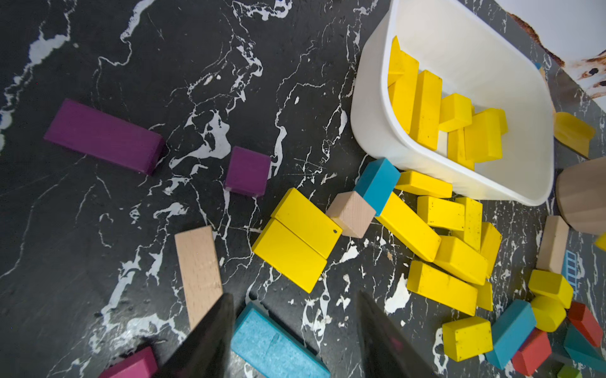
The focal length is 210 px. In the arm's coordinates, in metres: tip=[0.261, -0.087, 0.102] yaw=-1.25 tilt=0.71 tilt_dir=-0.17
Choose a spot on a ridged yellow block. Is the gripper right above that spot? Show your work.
Ridged yellow block: pixel (278, 247)
Where the gripper would land: (256, 263)
Error right in the image: about 0.015 m
Error up in the image: about 0.013 m
Image right, in the arm's axes = (cos(yaw), sin(yaw)) = (cos(-1.25), sin(-1.25)) = (0.315, -0.949)
Image up, in the arm's axes = (-sin(yaw), cos(yaw)) = (0.949, 0.315)
Move = error right * image right + error up * image up = 0.015 * (0.315, -0.949) + 0.013 * (0.949, 0.315) = (0.017, -0.010) m
New position = tip + move = (0.261, -0.087) + (0.017, -0.010) = (0.278, -0.097) m
Distance to move = sqrt(0.017^2 + (-0.010)^2) = 0.01972 m
Lined up (within 0.02 m)? 0.01972 < 0.02, so yes
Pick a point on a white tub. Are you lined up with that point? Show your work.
White tub: pixel (457, 48)
Where the gripper would land: (256, 263)
Error right in the image: about 0.217 m
Error up in the image: about 0.216 m
Image right, in the arm's axes = (cos(yaw), sin(yaw)) = (cos(-1.25), sin(-1.25)) = (0.315, -0.949)
Image up, in the arm's axes = (-sin(yaw), cos(yaw)) = (0.949, 0.315)
Move = error right * image right + error up * image up = 0.217 * (0.315, -0.949) + 0.216 * (0.949, 0.315) = (0.273, -0.138) m
New position = tip + move = (0.261, -0.087) + (0.273, -0.138) = (0.534, -0.225) m
Distance to move = sqrt(0.273^2 + (-0.138)^2) = 0.306 m
Lined up (within 0.02 m)? 0.306 >= 0.02, so no
